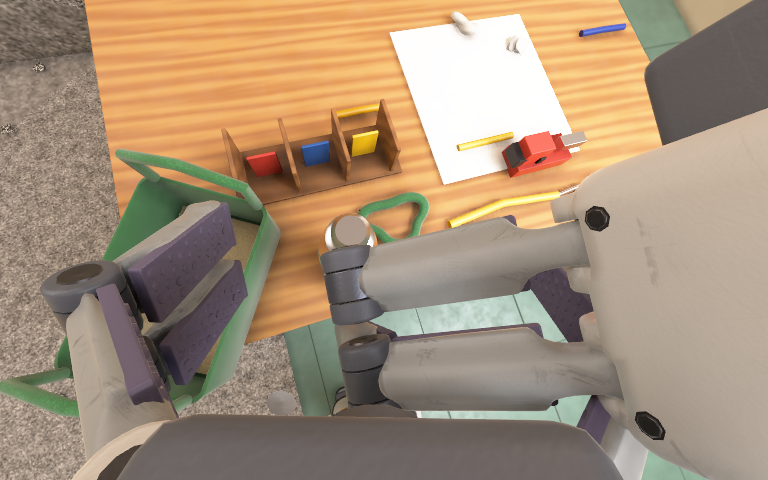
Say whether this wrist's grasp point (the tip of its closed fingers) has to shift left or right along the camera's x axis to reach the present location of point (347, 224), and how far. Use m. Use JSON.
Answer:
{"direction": "left", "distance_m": 0.039}

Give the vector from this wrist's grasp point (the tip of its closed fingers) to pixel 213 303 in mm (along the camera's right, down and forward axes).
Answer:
(-61, 17, -18)

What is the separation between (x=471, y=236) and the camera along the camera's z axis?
7.4 centimetres

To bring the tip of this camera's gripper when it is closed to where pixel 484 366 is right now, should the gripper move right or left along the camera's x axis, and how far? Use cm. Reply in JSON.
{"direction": "right", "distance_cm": 2.3}

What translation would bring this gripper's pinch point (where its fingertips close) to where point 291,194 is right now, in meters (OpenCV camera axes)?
(-0.185, -0.098, 0.509)

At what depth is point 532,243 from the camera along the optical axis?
6.6 centimetres

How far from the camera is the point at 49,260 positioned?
1214 millimetres

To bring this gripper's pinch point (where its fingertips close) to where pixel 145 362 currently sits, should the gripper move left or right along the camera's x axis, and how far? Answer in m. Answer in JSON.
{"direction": "left", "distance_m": 0.041}

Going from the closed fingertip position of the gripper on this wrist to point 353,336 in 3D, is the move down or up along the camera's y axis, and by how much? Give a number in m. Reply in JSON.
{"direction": "down", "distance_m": 0.025}

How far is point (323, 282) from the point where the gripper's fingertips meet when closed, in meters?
0.507

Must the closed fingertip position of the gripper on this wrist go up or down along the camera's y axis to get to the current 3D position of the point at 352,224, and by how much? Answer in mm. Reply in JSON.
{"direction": "up", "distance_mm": 23}

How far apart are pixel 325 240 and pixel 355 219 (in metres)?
0.049

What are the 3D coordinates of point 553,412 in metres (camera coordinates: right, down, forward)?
(0.722, 0.734, 1.358)

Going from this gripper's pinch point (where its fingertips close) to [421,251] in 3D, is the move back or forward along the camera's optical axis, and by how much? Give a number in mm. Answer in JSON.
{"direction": "back", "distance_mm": 55}

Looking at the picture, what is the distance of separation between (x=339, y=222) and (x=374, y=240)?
0.180ft

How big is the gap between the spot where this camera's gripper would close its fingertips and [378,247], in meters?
0.048

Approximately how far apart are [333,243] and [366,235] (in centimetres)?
4.0

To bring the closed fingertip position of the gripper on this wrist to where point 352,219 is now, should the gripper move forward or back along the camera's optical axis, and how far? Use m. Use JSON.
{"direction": "forward", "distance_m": 0.217}

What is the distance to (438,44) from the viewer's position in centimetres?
77.5

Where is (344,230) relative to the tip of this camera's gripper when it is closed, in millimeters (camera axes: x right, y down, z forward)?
(-42, -17, 213)
